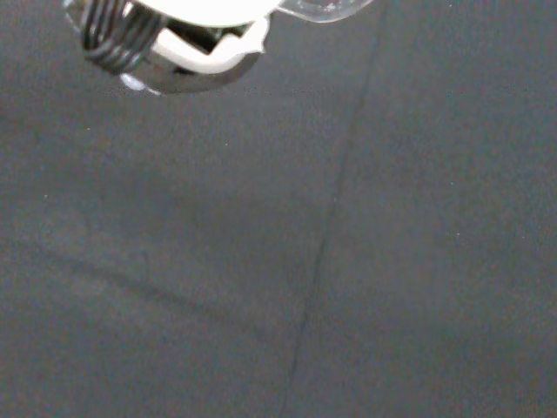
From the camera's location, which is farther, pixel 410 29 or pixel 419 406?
pixel 410 29

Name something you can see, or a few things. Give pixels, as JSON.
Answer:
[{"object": "weighing funnel", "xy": [324, 10]}]

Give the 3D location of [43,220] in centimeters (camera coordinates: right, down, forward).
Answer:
(-11.9, 0.6, 27.0)

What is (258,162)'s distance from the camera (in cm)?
31.5

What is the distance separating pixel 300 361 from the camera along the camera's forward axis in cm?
27.6

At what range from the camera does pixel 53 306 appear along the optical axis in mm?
256

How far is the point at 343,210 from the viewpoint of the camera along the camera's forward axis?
317 mm

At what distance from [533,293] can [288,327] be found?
0.522ft

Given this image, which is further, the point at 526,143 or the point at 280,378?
the point at 526,143

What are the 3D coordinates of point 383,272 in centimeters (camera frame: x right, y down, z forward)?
(5.9, 3.6, 30.9)

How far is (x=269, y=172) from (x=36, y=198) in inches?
4.94

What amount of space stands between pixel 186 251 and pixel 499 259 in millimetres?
193

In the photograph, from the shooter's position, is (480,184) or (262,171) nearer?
(262,171)

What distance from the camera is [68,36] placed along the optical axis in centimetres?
31.4

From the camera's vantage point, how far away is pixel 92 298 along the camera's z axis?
0.860 feet

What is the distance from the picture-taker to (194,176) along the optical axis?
30.1 cm

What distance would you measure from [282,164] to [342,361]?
0.388ft

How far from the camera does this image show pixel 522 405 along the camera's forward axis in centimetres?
29.9
